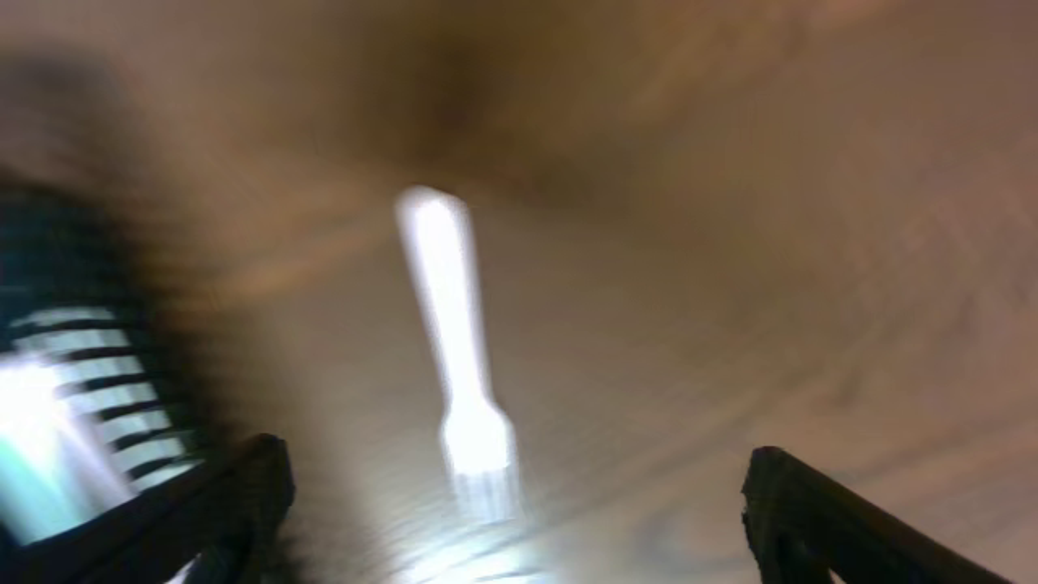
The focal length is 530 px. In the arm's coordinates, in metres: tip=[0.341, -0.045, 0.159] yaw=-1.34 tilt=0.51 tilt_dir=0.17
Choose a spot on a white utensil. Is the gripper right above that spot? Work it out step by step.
White utensil: pixel (477, 437)
Going straight down, the gripper lands at: (503, 389)
Gap right in the image ≈ -0.013 m
Gap up in the image ≈ -0.023 m
Image right, in the arm's axes = (cos(yaw), sin(yaw)) = (cos(-1.34), sin(-1.34)) = (0.229, -0.973)
Image up, in the arm's axes = (-sin(yaw), cos(yaw)) = (0.973, 0.229)
Move = gap right · image right + gap up · image up = -0.013 · (0.229, -0.973) + (-0.023) · (0.973, 0.229) = (-0.025, 0.007) m
Target = tip + move = (0.341, -0.045) + (-0.025, 0.007) = (0.316, -0.038) m
Distance to move = √((-0.025)² + 0.007²) = 0.026 m
Lined up (within 0.02 m)? 0.026 ≥ 0.02, so no
